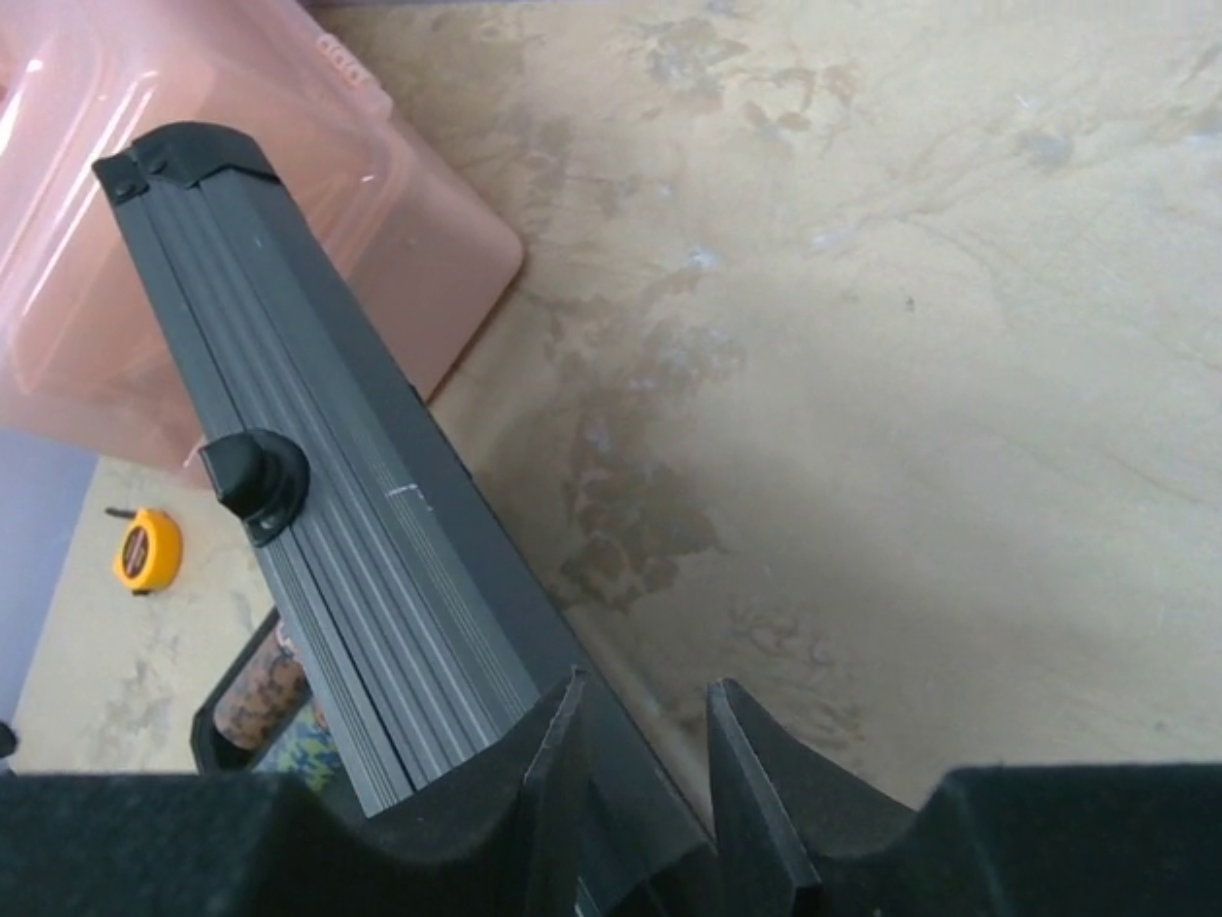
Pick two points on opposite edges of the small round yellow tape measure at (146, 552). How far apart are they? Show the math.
Physical size ≈ 6.5 cm
Edges: (141, 509), (152, 592)
Size in the image = √((152 − 141)² + (592 − 509)²) = 84 px
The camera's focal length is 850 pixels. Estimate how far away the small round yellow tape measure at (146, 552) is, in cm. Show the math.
Depth = focal length × physical size / size in the image = 850 × 6.5 / 84 = 65.8 cm
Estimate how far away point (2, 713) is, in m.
0.765
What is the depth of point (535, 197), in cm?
49.1
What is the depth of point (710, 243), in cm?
41.8
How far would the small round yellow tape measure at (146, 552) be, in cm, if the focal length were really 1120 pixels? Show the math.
Depth = focal length × physical size / size in the image = 1120 × 6.5 / 84 = 86.7 cm
